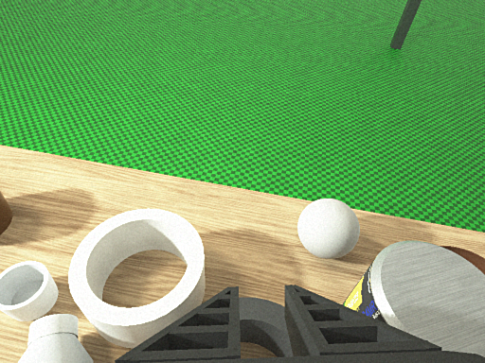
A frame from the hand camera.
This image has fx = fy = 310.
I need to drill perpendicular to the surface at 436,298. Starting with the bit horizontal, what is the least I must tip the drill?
roughly 90°
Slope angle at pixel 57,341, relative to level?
roughly 38°
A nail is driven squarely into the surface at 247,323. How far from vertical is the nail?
roughly 89°
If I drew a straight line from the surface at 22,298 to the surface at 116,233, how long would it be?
roughly 9.1 cm
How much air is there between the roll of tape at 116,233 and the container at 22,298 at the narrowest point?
roughly 2.3 cm
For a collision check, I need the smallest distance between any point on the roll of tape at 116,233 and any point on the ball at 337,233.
roughly 9.2 cm
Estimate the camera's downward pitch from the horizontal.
roughly 46°
